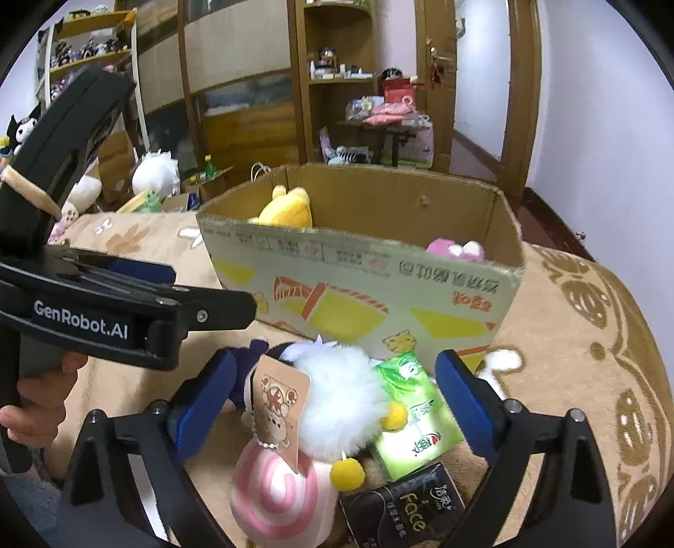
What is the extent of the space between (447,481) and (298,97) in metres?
1.34

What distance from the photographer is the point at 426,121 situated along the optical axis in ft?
3.81

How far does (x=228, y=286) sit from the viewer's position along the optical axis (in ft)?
0.75

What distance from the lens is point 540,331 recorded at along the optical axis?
0.20m

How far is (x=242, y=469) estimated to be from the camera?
0.10 meters

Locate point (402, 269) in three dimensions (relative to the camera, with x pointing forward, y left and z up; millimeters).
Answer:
(137, -36, 6)

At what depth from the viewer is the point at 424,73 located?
47.33 inches

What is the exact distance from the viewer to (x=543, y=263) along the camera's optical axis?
0.905 feet

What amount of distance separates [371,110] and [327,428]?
48.63 inches

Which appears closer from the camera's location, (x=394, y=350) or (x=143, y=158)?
(x=394, y=350)

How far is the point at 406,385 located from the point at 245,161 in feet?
5.00

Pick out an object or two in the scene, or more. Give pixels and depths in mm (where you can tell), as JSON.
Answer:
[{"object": "green tissue pack", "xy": [416, 417], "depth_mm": 134}, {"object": "white fluffy plush", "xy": [349, 396], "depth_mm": 102}, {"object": "black pack", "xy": [404, 506]}, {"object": "pink swirl plush", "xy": [274, 497], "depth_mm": 90}]

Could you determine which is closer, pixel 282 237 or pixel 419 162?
pixel 282 237

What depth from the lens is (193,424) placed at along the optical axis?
0.07 m

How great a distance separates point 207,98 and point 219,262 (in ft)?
4.98

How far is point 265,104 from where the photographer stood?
3.682 ft

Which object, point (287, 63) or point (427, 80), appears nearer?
point (287, 63)

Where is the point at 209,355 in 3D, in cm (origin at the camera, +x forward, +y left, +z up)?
(21.4, 11.7, -7.0)
